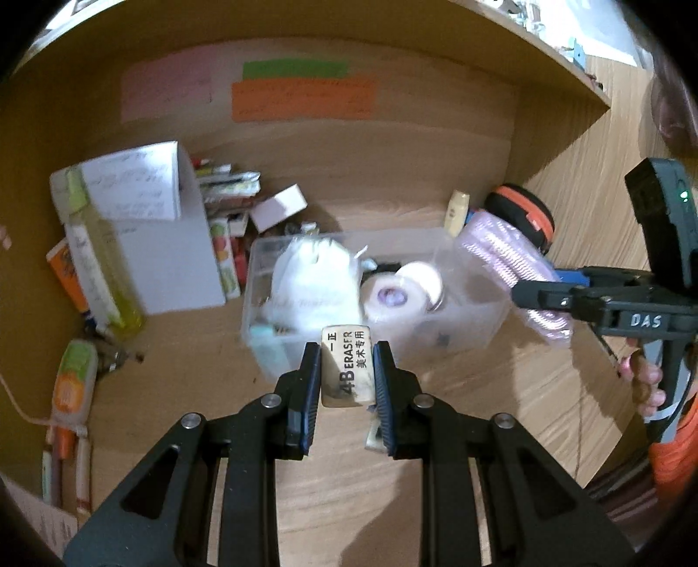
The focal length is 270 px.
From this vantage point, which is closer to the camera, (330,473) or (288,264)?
(330,473)

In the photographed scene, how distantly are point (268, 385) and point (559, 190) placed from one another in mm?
544

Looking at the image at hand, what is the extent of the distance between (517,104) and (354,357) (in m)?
0.594

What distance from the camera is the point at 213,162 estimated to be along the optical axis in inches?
12.14

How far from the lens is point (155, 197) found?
0.604 feet

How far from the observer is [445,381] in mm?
252

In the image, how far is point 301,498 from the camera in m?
0.154

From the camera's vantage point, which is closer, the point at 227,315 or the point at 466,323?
the point at 466,323

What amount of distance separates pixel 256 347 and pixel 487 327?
0.234 metres

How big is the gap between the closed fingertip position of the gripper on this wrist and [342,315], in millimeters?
97

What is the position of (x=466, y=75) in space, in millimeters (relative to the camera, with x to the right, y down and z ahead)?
(208, -366, 334)

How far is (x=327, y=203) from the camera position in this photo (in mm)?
423

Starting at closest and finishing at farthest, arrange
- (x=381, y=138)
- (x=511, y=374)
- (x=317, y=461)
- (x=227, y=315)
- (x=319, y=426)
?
(x=317, y=461), (x=319, y=426), (x=511, y=374), (x=227, y=315), (x=381, y=138)

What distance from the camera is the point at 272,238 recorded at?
1.037ft

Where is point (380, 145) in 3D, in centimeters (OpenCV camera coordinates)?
(5.1, -21.9, 38.9)

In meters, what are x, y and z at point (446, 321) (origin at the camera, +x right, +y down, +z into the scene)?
(0.089, 0.035, 0.231)

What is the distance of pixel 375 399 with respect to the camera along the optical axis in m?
0.104

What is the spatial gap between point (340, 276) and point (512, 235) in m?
0.141

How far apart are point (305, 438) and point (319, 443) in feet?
0.525

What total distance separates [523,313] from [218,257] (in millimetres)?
321

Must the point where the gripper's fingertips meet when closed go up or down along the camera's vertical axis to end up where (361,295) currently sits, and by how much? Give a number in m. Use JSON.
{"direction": "up", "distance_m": 0.023}

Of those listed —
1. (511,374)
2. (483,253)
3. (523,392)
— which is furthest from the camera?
(511,374)

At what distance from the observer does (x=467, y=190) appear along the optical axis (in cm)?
48.3

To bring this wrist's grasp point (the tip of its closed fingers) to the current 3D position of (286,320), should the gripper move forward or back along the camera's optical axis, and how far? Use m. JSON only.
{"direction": "forward", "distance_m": 0.098}

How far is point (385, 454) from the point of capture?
0.624ft

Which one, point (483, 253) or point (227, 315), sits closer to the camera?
point (483, 253)

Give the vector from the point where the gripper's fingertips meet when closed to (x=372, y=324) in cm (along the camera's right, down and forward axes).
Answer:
(1.9, -0.2, 7.9)
